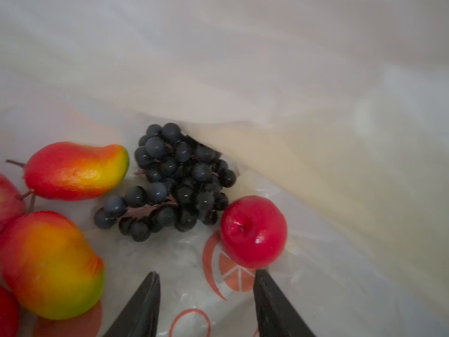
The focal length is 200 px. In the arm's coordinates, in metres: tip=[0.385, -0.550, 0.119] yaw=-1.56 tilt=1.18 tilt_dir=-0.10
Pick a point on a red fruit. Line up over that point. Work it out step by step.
Red fruit: at (253, 224)
Going straight down, the gripper lands at: (176, 309)
Offset right in the image ≈ 0.054 m
Offset up in the image ≈ 0.052 m
Image right, in the arm's axes = (cos(yaw), sin(yaw)) = (cos(-1.56), sin(-1.56)) = (0.011, -1.000)
Image up, in the arm's axes = (-sin(yaw), cos(yaw)) = (1.000, 0.011)
Move = offset right × image right + offset up × image up = 0.054 × (0.011, -1.000) + 0.052 × (1.000, 0.011) = (0.053, -0.053) m
Goal = tip + move = (0.385, -0.550) + (0.053, -0.053) = (0.438, -0.603) m
Length of the move = √(0.053² + (-0.053)²) = 0.075 m
Lined up before moving (within 0.02 m)? 0.075 ≥ 0.02, so no
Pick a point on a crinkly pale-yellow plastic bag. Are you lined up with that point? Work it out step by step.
Crinkly pale-yellow plastic bag: at (82, 50)
Going straight down, the gripper lands at: (176, 309)
Offset right in the image ≈ -0.178 m
Offset up in the image ≈ 0.305 m
Image right, in the arm's axes = (cos(yaw), sin(yaw)) = (cos(-1.56), sin(-1.56)) = (0.011, -1.000)
Image up, in the arm's axes = (-sin(yaw), cos(yaw)) = (1.000, 0.011)
Move = offset right × image right + offset up × image up = -0.178 × (0.011, -1.000) + 0.305 × (1.000, 0.011) = (0.303, 0.181) m
Goal = tip + move = (0.385, -0.550) + (0.303, 0.181) = (0.688, -0.369) m
Length of the move = √(0.303² + 0.181²) = 0.353 m
Lined up (within 0.02 m)? 0.353 ≥ 0.02, so no
